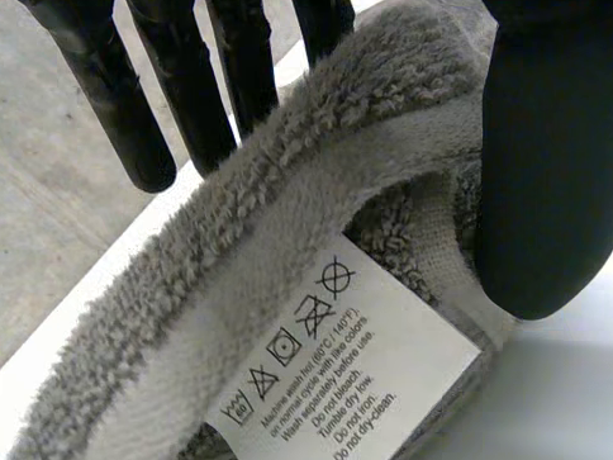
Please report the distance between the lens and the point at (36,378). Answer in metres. 0.485 metres
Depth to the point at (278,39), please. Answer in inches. 34.5 inches
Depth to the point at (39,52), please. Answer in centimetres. 64.5 centimetres
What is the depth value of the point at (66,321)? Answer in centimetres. 55.9 centimetres
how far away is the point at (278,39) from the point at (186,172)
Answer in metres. 0.326 metres
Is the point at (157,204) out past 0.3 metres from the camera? yes
